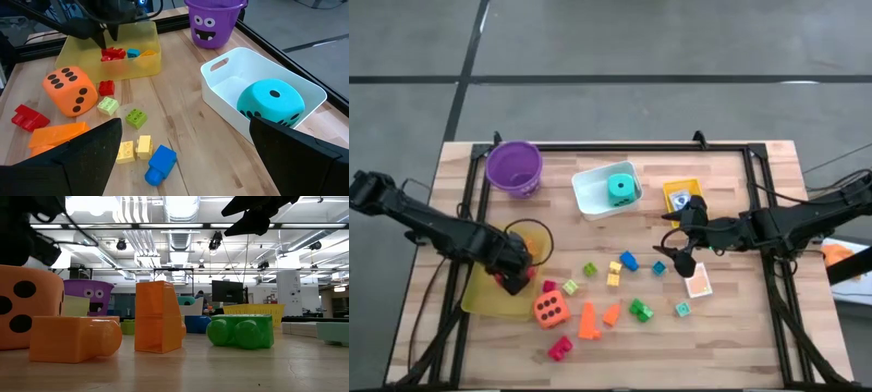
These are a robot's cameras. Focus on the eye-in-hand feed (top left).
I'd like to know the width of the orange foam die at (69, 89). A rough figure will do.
Somewhere near 8 centimetres.
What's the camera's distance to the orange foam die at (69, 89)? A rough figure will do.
Roughly 34 centimetres.
